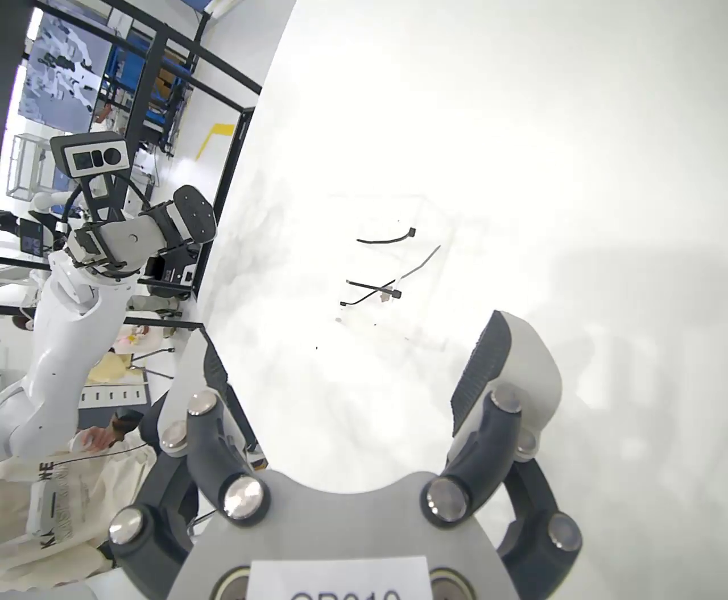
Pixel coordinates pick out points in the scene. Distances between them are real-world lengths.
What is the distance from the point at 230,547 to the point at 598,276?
0.575 feet

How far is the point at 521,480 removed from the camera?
0.246 ft

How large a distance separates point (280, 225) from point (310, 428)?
23.9 cm

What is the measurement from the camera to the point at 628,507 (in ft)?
0.359

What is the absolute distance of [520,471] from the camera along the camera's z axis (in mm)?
76

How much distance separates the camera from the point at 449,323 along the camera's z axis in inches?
7.15

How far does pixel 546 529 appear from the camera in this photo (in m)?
0.061

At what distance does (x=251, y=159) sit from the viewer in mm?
444

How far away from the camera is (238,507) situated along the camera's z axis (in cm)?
5.5

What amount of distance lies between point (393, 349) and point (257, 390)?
0.210m

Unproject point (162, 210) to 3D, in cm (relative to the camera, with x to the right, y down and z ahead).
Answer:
(-20.4, -9.5, 29.4)

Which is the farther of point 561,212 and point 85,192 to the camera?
point 85,192

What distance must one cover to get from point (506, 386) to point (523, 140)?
0.161 m

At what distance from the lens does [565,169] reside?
14.4 cm

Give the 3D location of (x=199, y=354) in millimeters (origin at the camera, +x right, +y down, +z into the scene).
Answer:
(-53, 20, 97)

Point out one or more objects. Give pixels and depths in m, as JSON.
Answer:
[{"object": "paler thin strip", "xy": [422, 264], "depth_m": 0.201}]

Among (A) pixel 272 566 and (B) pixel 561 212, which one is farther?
(B) pixel 561 212

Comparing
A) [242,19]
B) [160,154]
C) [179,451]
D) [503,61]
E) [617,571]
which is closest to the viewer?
[179,451]
